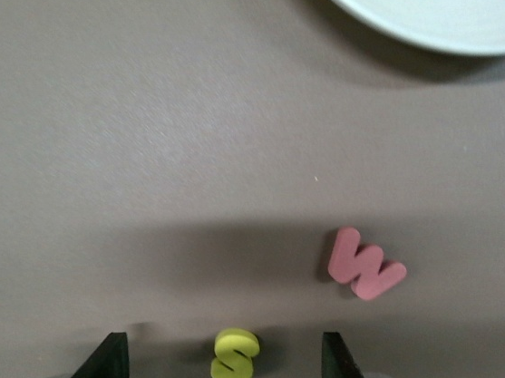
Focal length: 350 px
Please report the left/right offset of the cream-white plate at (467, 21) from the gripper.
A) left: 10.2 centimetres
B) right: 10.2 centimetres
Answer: B
